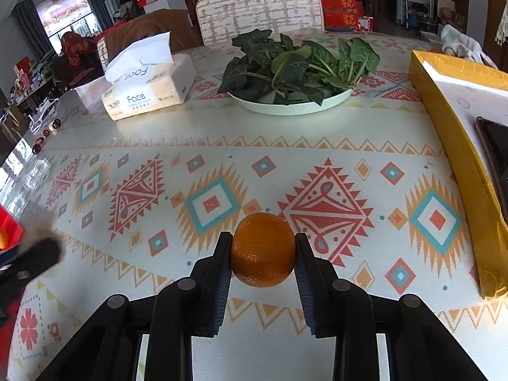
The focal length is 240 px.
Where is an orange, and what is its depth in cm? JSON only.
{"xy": [263, 251], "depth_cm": 9.6}
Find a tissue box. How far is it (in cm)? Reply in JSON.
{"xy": [153, 87], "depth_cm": 29.4}
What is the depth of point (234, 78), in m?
0.26
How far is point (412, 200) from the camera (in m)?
0.16
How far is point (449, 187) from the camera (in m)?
0.16
